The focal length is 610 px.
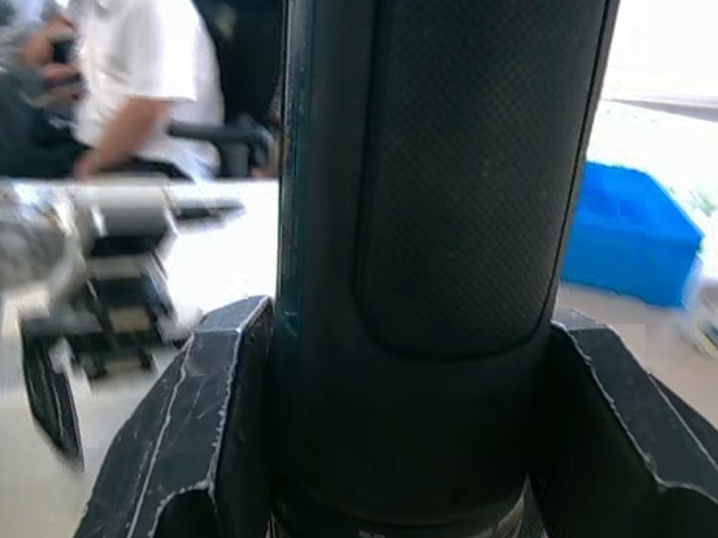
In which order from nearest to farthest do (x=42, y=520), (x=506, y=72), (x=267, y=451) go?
(x=506, y=72) → (x=267, y=451) → (x=42, y=520)

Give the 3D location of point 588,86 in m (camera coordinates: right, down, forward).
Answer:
(0.024, -0.019, 0.063)

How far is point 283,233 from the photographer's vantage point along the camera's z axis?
7.1cm

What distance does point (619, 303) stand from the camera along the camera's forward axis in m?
0.610

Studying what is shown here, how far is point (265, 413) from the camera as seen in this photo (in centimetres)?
8.1

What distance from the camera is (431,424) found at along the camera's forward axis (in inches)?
2.82

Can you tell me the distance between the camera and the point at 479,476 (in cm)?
7.7

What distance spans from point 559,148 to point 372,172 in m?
0.020

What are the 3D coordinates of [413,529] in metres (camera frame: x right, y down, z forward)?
(0.007, 0.032, 0.078)

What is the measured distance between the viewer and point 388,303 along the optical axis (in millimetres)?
66

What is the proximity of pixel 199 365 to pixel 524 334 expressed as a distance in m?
0.037

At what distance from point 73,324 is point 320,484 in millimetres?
277

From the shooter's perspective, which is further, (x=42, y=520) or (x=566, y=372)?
(x=42, y=520)

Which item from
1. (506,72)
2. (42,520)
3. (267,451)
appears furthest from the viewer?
(42,520)

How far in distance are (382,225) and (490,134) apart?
0.014 meters

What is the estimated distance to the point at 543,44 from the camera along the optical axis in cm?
5.8

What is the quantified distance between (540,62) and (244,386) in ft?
0.154

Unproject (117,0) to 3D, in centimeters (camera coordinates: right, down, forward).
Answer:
(-53.1, -58.8, 131.6)

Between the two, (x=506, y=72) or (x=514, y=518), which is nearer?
(x=506, y=72)

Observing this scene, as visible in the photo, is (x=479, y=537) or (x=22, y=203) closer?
(x=479, y=537)

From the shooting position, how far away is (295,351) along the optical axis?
0.240 ft

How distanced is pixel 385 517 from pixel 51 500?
0.296m

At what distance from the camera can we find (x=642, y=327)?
1.859 ft
